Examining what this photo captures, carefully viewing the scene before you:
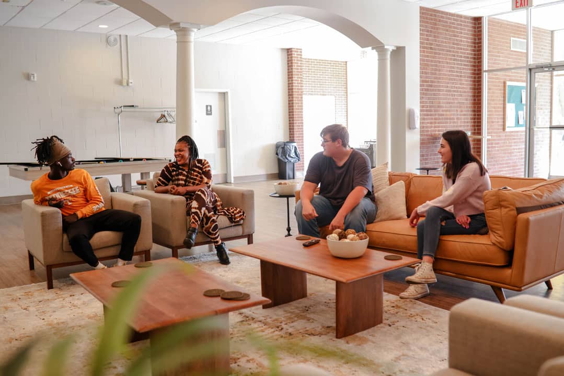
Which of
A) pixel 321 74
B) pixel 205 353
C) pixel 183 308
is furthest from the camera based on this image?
pixel 321 74

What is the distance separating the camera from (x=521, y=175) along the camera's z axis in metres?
8.98

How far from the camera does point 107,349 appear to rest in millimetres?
507

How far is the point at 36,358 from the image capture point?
2561 millimetres

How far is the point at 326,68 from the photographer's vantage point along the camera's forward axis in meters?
12.8

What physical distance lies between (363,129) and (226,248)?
9286 millimetres

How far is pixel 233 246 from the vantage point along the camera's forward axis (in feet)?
17.2

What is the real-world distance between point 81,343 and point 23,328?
0.52m

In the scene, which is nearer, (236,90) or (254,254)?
(254,254)

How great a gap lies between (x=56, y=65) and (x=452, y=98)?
21.8ft

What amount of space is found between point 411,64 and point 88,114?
551cm

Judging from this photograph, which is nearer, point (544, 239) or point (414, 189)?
point (544, 239)

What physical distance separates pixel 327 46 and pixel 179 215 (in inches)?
309

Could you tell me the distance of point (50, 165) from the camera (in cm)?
403

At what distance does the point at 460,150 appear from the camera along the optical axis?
3.50 m

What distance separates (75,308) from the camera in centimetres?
338

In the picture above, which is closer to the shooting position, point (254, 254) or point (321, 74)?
point (254, 254)

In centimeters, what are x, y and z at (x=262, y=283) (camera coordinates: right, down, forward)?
(-13, 61, 335)

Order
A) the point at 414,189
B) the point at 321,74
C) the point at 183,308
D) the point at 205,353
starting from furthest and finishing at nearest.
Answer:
the point at 321,74 > the point at 414,189 > the point at 183,308 > the point at 205,353

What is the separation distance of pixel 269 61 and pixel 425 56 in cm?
401

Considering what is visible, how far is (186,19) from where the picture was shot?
5.84 metres

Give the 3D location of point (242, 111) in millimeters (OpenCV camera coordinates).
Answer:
(-843, -1624, 11117)

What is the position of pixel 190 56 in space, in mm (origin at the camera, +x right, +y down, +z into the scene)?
(-1066, -1537, 6105)
